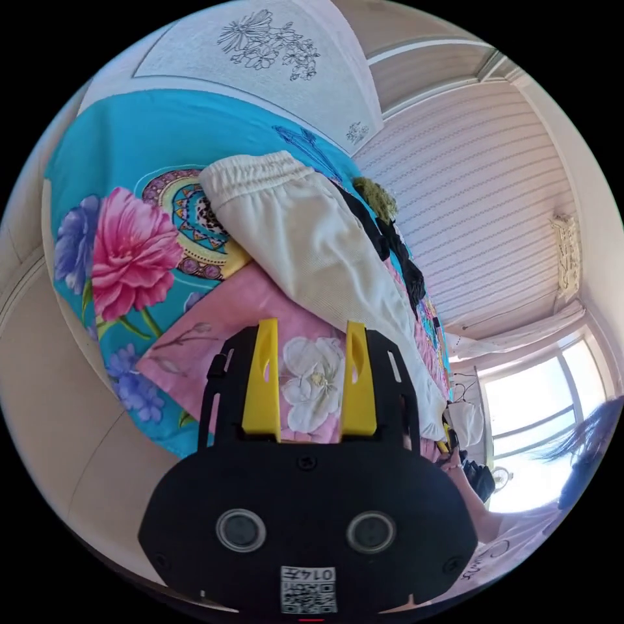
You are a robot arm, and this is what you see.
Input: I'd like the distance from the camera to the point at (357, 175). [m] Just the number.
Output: 1.051
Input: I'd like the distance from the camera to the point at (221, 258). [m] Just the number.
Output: 0.167
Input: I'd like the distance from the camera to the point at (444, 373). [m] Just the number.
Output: 1.204
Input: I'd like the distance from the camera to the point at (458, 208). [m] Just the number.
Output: 1.179
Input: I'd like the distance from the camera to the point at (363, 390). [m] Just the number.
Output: 0.075
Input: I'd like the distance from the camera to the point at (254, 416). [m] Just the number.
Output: 0.063
